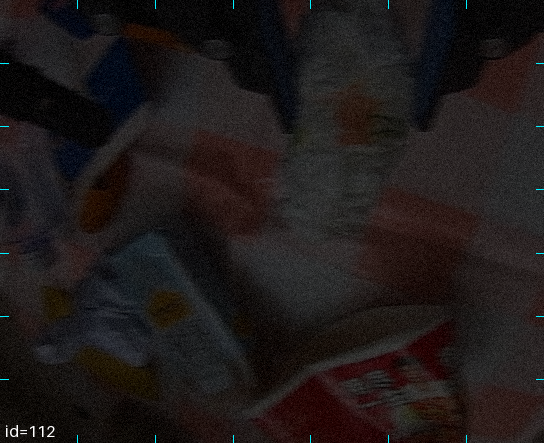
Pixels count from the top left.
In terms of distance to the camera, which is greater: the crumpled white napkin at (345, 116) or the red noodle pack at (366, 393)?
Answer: Between the crumpled white napkin at (345, 116) and the red noodle pack at (366, 393), the one lying at greater depth is the red noodle pack.
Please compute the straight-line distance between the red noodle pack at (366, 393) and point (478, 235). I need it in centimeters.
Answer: Straight-line distance, the red noodle pack at (366, 393) to point (478, 235): 10.9cm.
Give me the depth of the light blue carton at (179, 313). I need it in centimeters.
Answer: The light blue carton at (179, 313) lies at roughly 22.4cm from the camera.
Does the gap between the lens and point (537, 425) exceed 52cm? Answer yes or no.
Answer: No
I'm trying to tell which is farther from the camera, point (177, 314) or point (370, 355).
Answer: When point (177, 314) and point (370, 355) are compared by camera distance, the farther is point (177, 314).
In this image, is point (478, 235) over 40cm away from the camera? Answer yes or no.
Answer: No
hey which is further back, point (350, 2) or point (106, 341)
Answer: Comparing point (350, 2) with point (106, 341), the object at greater depth is point (106, 341).
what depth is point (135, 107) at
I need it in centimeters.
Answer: Relative to the camera, point (135, 107) sits at a depth of 18.7cm.
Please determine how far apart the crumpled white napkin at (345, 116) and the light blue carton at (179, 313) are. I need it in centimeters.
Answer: The light blue carton at (179, 313) lies at a distance from the crumpled white napkin at (345, 116) of about 16.9cm.
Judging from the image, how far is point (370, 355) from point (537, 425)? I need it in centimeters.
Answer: Point (537, 425) lies at a distance from point (370, 355) of about 18.0cm.
